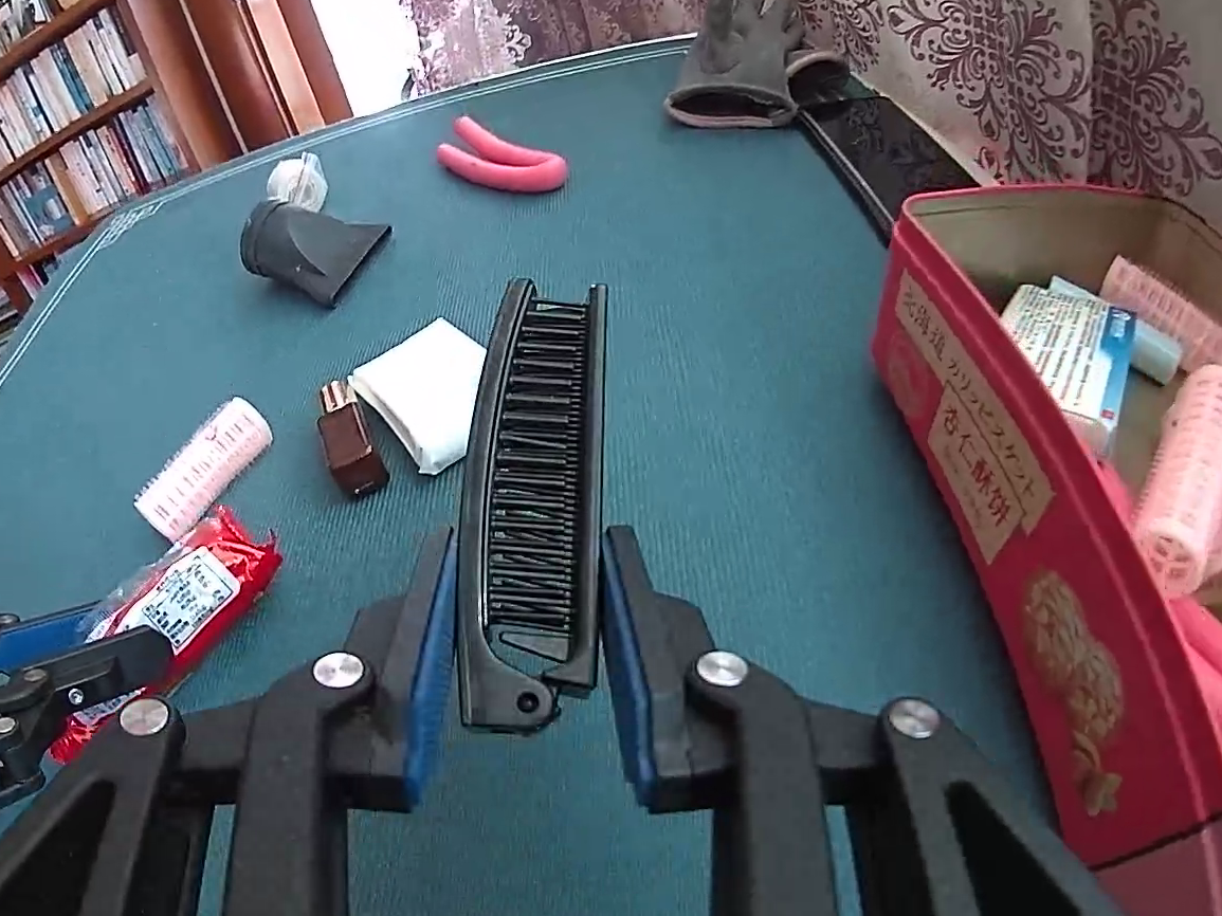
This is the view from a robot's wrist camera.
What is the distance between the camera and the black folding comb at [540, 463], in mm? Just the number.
124
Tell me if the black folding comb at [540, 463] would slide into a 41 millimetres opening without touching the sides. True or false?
True.
